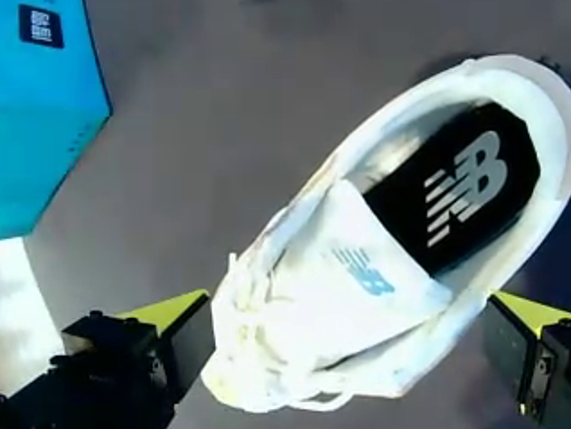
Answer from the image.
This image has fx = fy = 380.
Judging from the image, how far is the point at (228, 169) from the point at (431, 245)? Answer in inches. 6.5 inches
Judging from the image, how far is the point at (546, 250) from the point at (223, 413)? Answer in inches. 12.5 inches
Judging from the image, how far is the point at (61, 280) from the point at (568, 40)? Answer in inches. 23.1 inches
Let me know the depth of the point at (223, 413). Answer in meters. 0.337 meters
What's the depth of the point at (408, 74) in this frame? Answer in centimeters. 21.2 centimeters
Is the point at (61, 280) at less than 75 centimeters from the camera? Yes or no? yes
